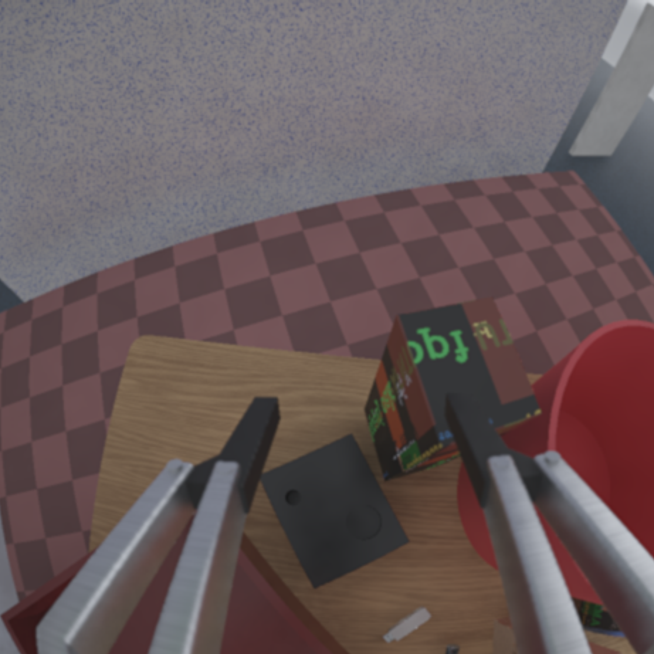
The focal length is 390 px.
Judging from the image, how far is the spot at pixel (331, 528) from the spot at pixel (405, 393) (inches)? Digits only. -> 5.6
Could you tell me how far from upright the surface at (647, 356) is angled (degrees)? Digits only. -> 2
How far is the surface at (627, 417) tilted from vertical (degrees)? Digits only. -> 2
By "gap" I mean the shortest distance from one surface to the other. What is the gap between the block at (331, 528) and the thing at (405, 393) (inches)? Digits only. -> 0.4
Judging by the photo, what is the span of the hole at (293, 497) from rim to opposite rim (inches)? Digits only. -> 0.5
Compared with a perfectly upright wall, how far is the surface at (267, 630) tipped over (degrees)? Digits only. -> 90
